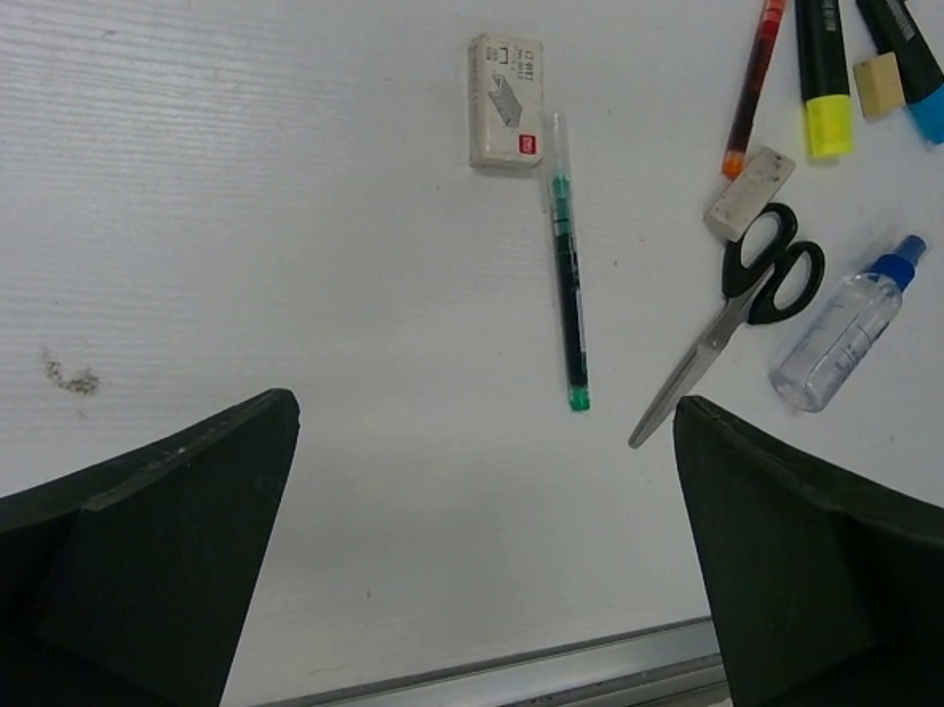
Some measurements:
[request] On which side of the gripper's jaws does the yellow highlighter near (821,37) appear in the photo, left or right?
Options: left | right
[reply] right
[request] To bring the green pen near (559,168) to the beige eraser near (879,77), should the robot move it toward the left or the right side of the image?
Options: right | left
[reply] right
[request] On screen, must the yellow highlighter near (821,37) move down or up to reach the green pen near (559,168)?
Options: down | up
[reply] down
